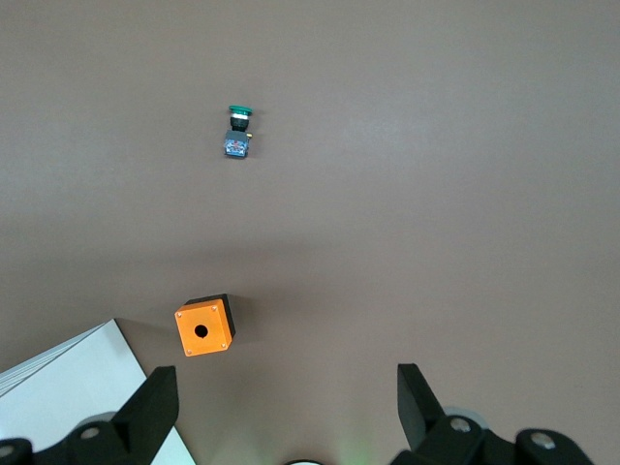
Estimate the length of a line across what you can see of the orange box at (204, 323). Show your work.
True size ≈ 8.9 cm
Opposite edges: (199, 299), (211, 352)
Size in the image = √((211 - 199)² + (352 - 299)²) = 54 px
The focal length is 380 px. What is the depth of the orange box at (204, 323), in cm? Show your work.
Depth = focal length · true size / size in the image = 380 · 8.9 / 54 = 62.6 cm
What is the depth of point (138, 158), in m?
0.630
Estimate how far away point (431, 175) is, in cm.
62.0
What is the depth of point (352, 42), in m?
0.591
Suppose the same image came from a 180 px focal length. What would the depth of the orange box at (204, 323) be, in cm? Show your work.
Depth = focal length · true size / size in the image = 180 · 8.9 / 54 = 29.7 cm
